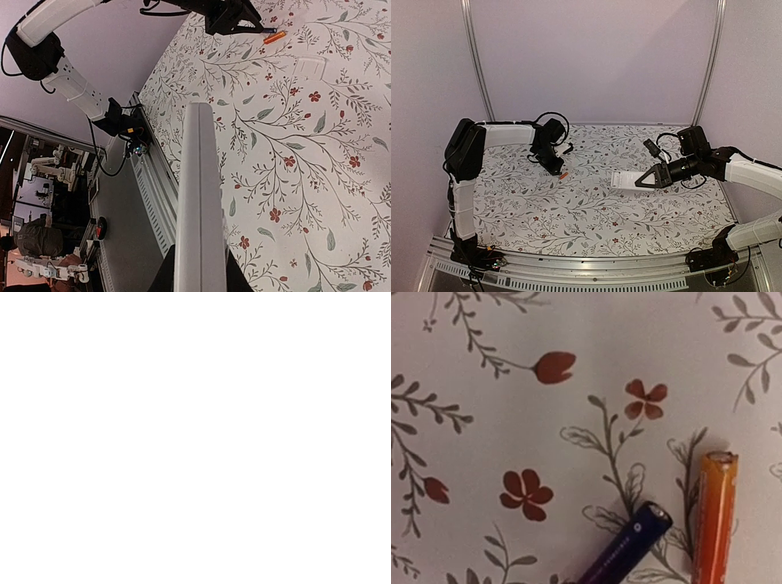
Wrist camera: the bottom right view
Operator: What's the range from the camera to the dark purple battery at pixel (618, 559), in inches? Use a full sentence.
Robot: The camera sees the dark purple battery at pixel (618, 559) at a depth of 4.2 inches.
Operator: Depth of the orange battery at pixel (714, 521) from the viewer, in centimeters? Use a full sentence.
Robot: Measured from the camera, the orange battery at pixel (714, 521) is 9.9 centimeters away.
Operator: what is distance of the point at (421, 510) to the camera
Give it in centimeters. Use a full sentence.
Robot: The point at (421, 510) appears at a camera distance of 12.4 centimeters.
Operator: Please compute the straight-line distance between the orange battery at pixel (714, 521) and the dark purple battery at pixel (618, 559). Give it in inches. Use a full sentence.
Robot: The orange battery at pixel (714, 521) and the dark purple battery at pixel (618, 559) are 1.1 inches apart.
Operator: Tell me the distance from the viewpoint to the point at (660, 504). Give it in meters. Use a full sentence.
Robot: The distance from the camera to the point at (660, 504) is 0.110 meters.
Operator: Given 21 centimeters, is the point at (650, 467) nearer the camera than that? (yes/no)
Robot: yes
